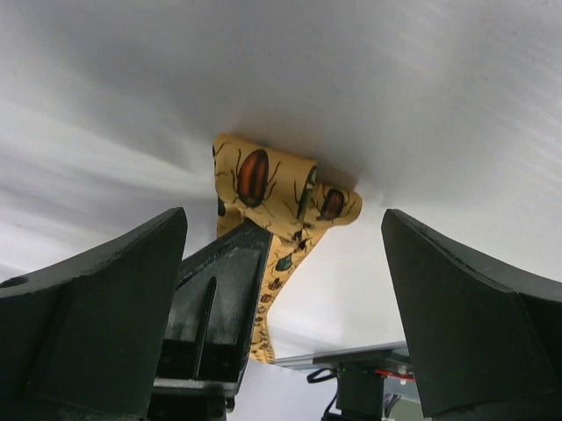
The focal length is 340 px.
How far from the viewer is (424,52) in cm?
10.3

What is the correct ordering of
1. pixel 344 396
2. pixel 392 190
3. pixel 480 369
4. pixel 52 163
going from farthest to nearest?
pixel 344 396 > pixel 52 163 > pixel 392 190 > pixel 480 369

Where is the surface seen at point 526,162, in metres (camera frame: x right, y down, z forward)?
(0.089, -0.020, 0.123)

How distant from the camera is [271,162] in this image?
0.425ft

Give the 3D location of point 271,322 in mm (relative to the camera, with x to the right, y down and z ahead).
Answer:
(-7, 91, 306)

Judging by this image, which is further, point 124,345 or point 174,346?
point 174,346

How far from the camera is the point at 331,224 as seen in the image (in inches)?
5.74

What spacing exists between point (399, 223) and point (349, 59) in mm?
59

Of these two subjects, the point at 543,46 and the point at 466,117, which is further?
the point at 466,117

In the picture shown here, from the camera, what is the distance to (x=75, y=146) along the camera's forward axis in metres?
0.167

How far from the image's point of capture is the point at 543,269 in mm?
164

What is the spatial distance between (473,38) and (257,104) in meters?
0.071

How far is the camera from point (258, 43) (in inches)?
4.37

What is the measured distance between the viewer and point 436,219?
6.06 inches

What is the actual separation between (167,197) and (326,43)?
11.5cm

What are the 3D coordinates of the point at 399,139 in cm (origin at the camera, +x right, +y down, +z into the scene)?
(4.4, -2.9, 12.8)

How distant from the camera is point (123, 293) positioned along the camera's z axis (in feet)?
0.314

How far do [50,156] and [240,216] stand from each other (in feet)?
0.336

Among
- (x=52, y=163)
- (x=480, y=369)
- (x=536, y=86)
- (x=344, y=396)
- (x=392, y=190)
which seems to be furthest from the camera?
(x=344, y=396)

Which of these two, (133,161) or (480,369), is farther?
(133,161)

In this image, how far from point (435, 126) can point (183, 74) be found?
9.1cm

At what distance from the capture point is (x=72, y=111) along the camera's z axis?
0.491 ft

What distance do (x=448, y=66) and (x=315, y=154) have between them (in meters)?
0.056
